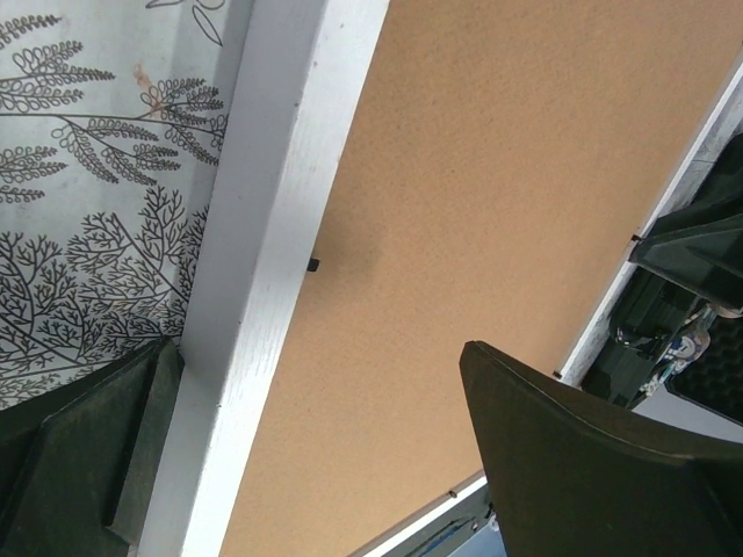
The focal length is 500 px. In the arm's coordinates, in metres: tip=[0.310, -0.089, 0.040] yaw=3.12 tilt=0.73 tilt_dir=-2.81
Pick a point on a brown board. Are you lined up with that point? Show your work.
Brown board: at (538, 101)
Going straight down, the gripper lands at: (288, 321)
Gap right in the picture ≈ 0.123 m
Gap up in the picture ≈ 0.047 m
Picture right, in the arm's axes = (cos(yaw), sin(yaw)) = (cos(3.12), sin(3.12)) = (-1.000, 0.022)
Picture up, in the arm's axes = (-sin(yaw), cos(yaw)) = (-0.022, -1.000)
Move = gap right × picture right + gap up × picture up = 0.123 × (-1.000, 0.022) + 0.047 × (-0.022, -1.000) = (-0.124, -0.044) m
Target = tip + move = (0.310, -0.089) + (-0.124, -0.044) = (0.186, -0.133) m
Distance to move = √((-0.124)² + (-0.044)²) = 0.132 m
Lined up (within 0.02 m)? 0.132 ≥ 0.02, so no
